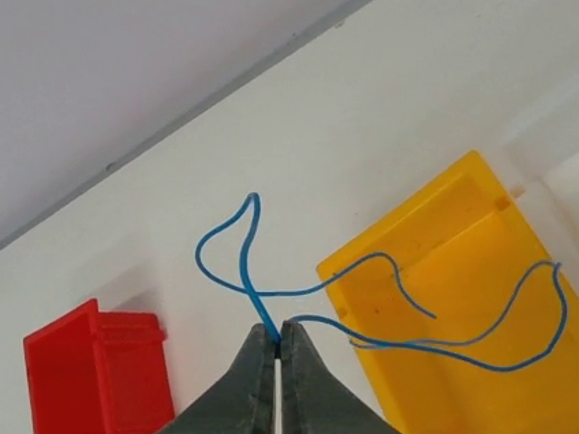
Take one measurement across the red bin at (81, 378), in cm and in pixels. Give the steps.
Real size ≈ 13.6 cm
Edges: (27, 379), (164, 363)
Apparent size = sqrt((164 - 27)^2 + (379 - 363)^2) = 138 px
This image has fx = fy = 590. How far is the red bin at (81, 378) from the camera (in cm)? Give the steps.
Distance from the camera = focal length * real size / apparent size = 590 * 13.6 / 138 = 58.1 cm
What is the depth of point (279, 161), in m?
0.504
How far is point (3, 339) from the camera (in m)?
0.746
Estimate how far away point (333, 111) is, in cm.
47.5
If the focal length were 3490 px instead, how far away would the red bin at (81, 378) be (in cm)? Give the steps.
Distance from the camera = focal length * real size / apparent size = 3490 * 13.6 / 138 = 343.9 cm
